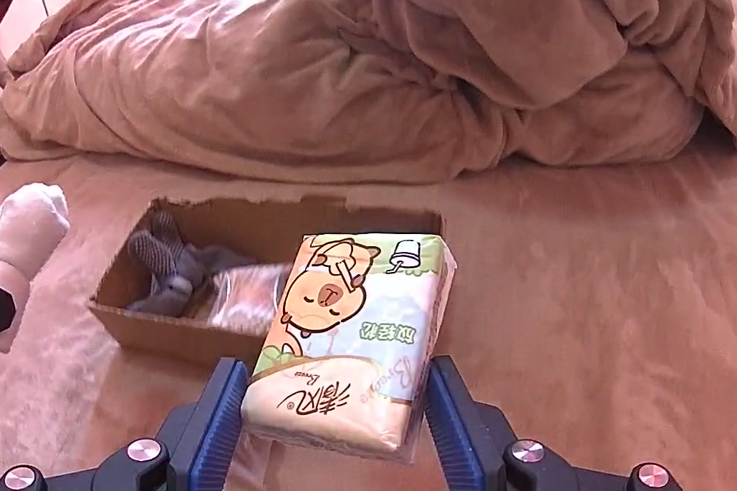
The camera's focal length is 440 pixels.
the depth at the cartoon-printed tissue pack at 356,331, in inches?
4.2 in or so.
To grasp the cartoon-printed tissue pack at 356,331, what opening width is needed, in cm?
Around 4.3 cm, I'd say.
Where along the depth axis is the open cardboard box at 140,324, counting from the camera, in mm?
Roughly 289 mm from the viewpoint.
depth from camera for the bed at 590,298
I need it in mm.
About 316 mm.
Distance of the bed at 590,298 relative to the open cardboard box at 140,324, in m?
Approximately 0.347 m.
